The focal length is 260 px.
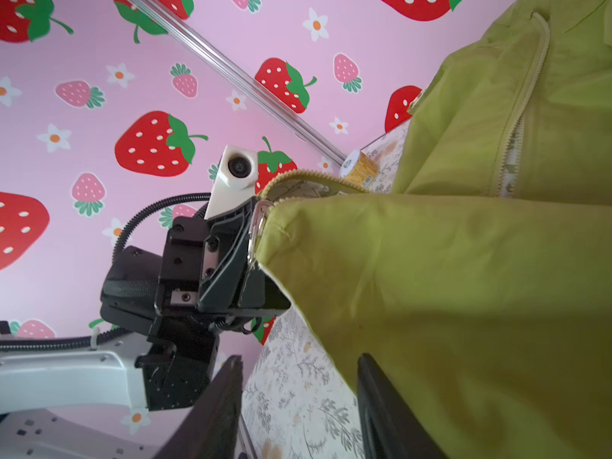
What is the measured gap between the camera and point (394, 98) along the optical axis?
0.619m

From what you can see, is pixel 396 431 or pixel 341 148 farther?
pixel 341 148

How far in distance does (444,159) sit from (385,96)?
0.385 metres

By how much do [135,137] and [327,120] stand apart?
530 millimetres

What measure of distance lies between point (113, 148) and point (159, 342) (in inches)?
23.20

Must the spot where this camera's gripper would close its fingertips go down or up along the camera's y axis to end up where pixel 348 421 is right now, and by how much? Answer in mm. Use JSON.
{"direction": "down", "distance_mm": 176}

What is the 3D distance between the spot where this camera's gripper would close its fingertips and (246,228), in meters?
0.079

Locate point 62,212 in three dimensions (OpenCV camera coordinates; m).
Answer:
(-0.558, -0.037, 0.574)

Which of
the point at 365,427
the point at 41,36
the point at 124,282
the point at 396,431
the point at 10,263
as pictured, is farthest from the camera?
the point at 41,36

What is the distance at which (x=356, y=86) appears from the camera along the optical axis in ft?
2.097

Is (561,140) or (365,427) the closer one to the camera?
(365,427)

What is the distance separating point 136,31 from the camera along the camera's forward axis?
0.673 meters

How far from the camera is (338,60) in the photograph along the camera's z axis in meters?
0.602

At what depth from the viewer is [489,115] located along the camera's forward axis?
28.8 cm

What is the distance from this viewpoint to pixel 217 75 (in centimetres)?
75.5

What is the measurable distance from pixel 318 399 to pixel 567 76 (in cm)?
47.7

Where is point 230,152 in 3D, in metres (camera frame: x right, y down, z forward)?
(-0.069, -0.066, 0.231)

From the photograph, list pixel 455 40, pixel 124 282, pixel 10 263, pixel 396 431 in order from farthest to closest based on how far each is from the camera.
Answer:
pixel 10 263 > pixel 455 40 > pixel 124 282 > pixel 396 431

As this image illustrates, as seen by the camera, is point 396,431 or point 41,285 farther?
point 41,285

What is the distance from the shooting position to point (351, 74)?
2.018ft

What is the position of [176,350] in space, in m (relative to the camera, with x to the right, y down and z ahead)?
(-0.124, 0.108, 0.244)

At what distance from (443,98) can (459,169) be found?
0.122 m

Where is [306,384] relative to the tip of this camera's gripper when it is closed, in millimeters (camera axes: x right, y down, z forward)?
(3, 195, 343)

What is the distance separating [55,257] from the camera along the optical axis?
1.842 ft

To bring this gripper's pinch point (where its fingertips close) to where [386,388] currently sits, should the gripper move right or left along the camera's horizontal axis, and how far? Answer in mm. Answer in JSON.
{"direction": "right", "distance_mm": 27}

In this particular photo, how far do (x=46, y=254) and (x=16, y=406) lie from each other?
446 mm

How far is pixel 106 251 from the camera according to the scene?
0.601m
